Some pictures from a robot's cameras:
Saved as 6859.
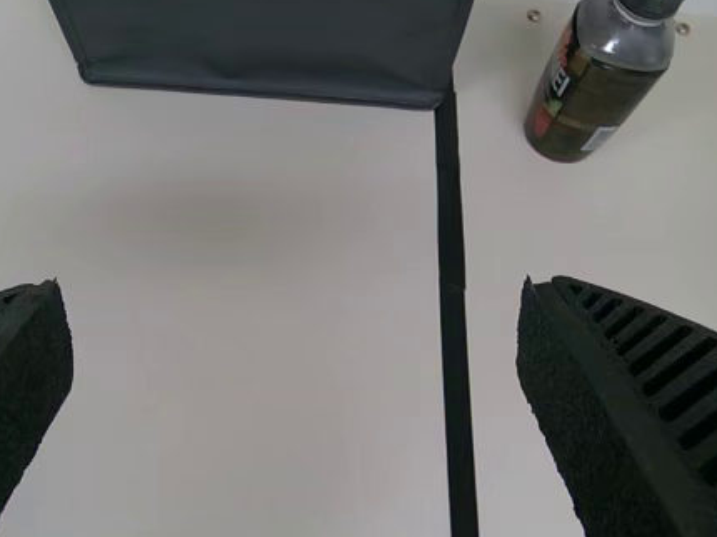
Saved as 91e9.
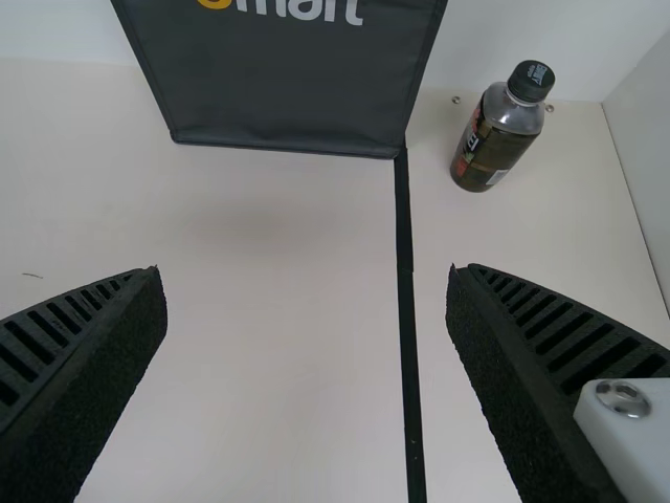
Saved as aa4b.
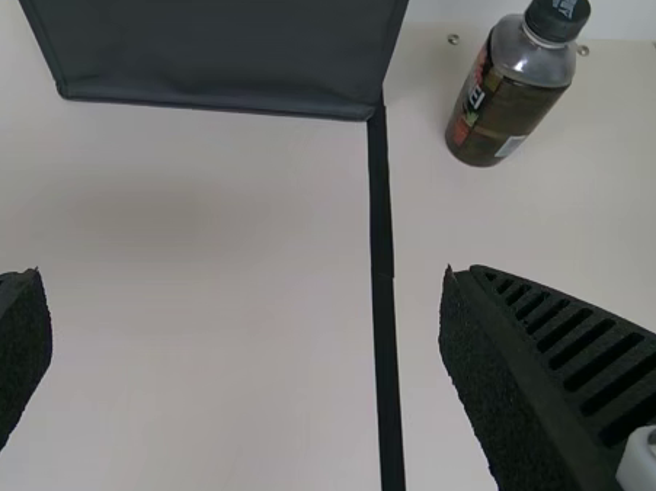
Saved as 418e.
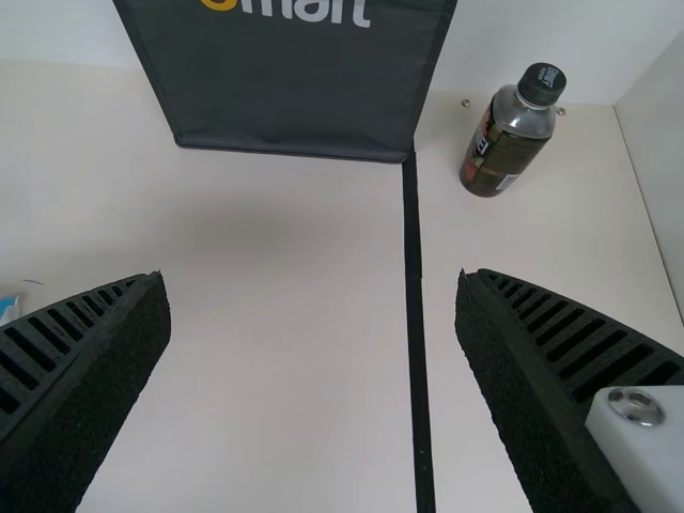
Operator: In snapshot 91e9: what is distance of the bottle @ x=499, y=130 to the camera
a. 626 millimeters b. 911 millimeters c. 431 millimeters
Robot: c.
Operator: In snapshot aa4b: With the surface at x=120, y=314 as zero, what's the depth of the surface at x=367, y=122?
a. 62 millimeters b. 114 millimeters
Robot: b.
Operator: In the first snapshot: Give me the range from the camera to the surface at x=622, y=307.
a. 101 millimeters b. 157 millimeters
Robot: a.
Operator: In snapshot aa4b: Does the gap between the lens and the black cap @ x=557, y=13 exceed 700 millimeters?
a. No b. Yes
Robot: a.
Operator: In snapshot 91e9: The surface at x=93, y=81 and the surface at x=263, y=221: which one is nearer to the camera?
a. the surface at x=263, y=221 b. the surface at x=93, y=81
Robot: a.
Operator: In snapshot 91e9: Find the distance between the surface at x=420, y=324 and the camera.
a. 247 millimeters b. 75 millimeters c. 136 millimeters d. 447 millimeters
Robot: d.
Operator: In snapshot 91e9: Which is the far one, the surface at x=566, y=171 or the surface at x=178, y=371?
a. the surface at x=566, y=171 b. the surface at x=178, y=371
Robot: a.
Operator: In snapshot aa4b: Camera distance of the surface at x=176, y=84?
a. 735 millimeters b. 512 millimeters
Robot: b.
